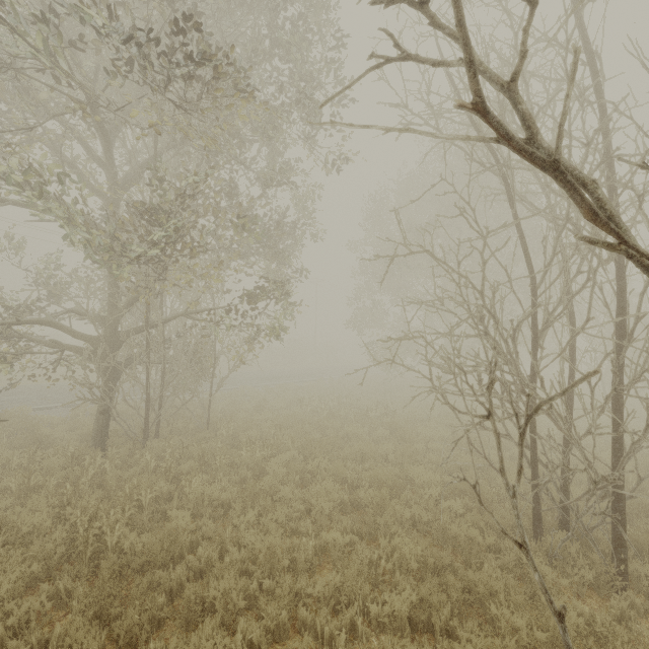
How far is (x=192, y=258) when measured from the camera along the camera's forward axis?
22.0 feet

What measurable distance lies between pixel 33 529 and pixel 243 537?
136 inches

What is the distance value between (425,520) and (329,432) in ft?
18.7

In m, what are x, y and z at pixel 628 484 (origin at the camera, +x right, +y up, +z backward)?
(7.18, -3.77, -7.67)

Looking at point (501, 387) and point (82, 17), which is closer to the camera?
point (82, 17)

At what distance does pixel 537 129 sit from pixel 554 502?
6446 mm

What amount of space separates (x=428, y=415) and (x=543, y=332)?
10153 millimetres

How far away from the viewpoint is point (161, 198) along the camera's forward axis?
7.01 meters

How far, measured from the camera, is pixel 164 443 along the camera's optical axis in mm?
8836

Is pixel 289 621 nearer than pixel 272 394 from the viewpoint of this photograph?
Yes

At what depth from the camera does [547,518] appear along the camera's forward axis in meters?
6.34

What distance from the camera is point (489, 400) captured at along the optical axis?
3.24 metres

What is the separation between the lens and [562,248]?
5.51 m

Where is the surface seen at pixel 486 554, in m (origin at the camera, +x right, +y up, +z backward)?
(2.53, -3.60, -5.08)

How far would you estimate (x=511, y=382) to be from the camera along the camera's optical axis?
5.61 m

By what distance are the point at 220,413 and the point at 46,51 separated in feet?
42.2

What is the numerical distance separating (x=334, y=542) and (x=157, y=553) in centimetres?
263

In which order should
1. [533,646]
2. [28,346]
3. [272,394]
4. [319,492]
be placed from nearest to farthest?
[533,646], [319,492], [28,346], [272,394]

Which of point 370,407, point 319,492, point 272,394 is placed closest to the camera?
point 319,492

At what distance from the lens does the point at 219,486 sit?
765 centimetres

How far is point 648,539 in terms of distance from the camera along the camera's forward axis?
5.16 metres

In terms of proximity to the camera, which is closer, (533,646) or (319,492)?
(533,646)

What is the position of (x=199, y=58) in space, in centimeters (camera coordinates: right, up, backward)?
(-159, 337, -411)
